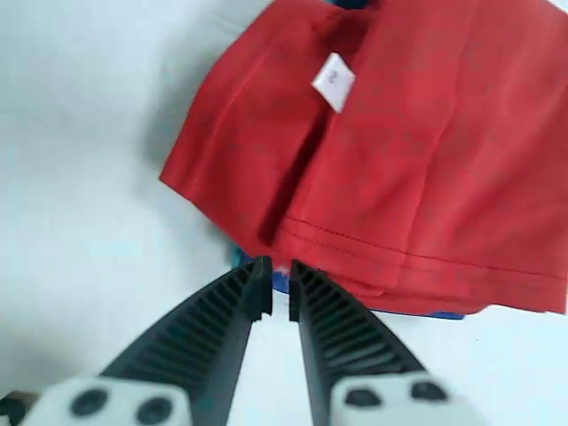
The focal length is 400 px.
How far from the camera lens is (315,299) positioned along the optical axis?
4.38 inches

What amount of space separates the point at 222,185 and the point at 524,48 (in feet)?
0.481

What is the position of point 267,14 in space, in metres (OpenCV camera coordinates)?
(-0.010, -0.084, 0.169)

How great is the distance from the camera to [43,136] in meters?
0.185

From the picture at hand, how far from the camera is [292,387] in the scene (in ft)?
0.753

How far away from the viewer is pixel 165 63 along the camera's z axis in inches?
7.70

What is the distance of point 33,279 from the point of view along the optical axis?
0.190 m

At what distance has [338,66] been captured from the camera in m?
0.143

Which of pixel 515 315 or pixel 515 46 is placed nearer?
pixel 515 46

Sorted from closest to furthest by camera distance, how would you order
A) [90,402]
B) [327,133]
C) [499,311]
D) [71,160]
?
1. [90,402]
2. [327,133]
3. [71,160]
4. [499,311]

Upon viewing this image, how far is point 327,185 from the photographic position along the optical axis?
162 mm

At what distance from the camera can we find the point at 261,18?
169 millimetres

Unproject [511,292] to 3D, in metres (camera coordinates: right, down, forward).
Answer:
(0.105, 0.038, 0.191)

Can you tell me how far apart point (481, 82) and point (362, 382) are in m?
0.144

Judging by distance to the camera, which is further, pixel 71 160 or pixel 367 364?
pixel 71 160

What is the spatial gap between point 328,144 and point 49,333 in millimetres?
161

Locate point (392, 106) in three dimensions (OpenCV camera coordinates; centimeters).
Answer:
(4.0, -4.2, 15.7)

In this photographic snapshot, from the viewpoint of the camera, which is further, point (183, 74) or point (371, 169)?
point (183, 74)

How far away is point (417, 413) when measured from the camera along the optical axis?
0.231 ft

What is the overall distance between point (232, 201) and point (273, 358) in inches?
4.01

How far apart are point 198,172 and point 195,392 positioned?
4.50 inches

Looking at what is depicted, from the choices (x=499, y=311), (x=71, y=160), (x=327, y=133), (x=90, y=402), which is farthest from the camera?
(x=499, y=311)

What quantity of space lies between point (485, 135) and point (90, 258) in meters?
0.191
